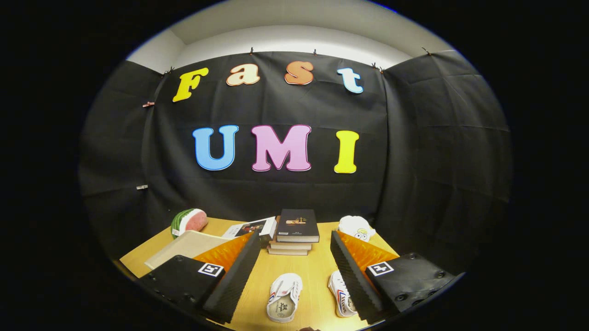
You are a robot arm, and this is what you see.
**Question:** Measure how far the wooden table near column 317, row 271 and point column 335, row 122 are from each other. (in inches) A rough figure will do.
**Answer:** 37

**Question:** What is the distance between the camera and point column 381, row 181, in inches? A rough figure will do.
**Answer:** 40

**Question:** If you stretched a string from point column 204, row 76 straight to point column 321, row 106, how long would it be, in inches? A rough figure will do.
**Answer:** 36

